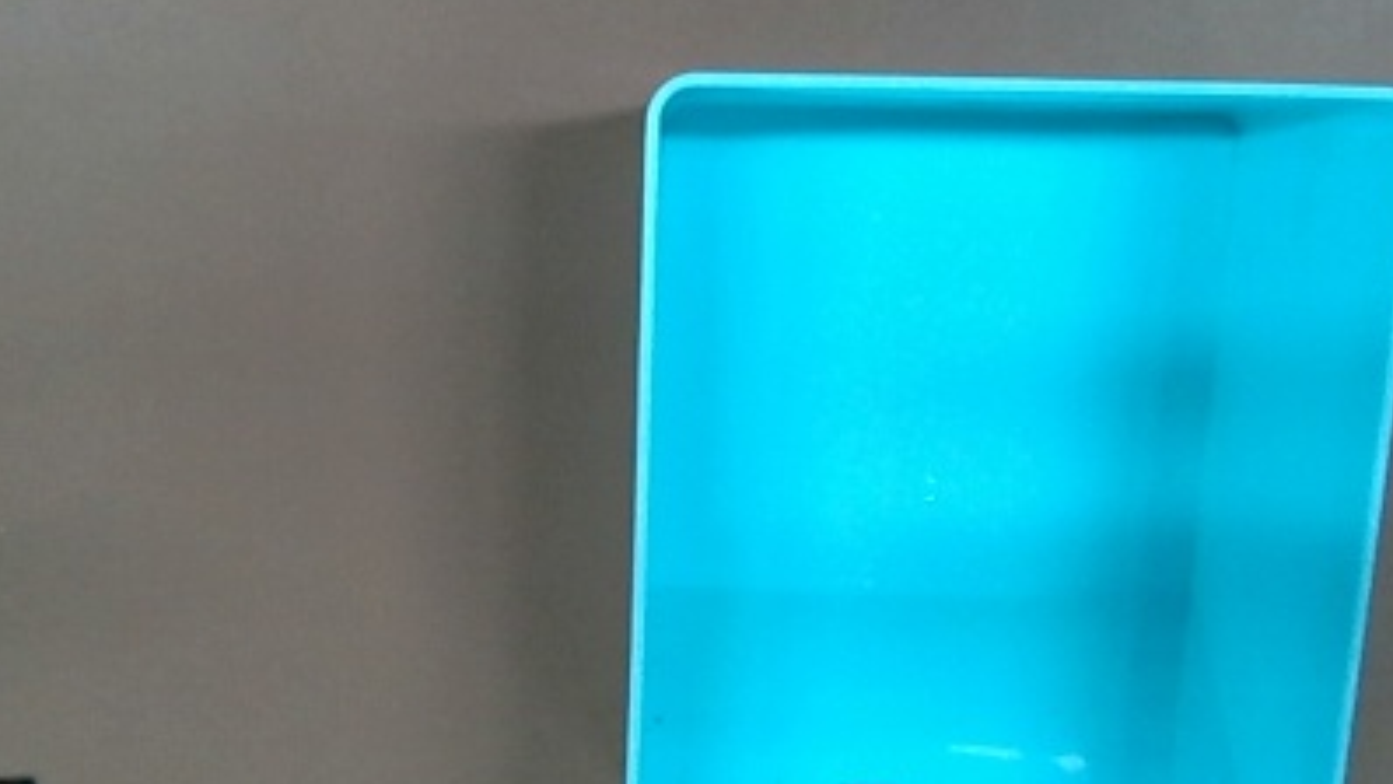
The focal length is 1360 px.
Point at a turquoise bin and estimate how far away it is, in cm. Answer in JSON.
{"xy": [1016, 365], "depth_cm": 52.7}
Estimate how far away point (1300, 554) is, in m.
0.466
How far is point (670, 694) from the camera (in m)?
0.555
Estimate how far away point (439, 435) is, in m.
0.538
